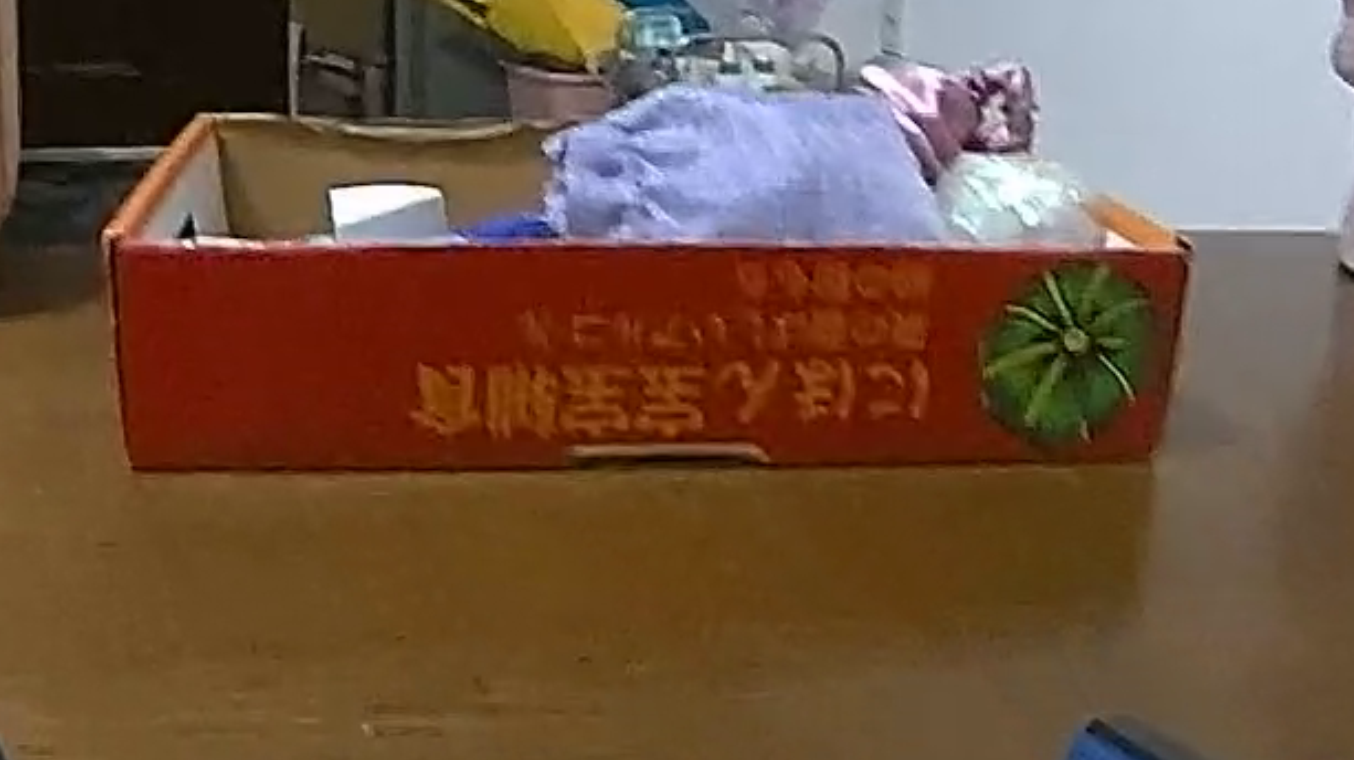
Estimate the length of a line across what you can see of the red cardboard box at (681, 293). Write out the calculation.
Physical span ≈ 32.2 cm
Opposite edges: (111, 293), (1185, 293)
Apparent span = 1185 − 111 = 1074 px
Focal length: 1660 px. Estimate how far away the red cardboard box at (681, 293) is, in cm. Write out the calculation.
Distance from the camera = focal length × physical span ÷ apparent span = 1660 × 32.2 ÷ 1074 = 49.8 cm
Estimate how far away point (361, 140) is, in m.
0.677
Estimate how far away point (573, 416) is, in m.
0.481
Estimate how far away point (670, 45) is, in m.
2.447
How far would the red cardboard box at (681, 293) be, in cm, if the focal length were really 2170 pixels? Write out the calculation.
Distance from the camera = focal length × physical span ÷ apparent span = 2170 × 32.2 ÷ 1074 = 65.1 cm
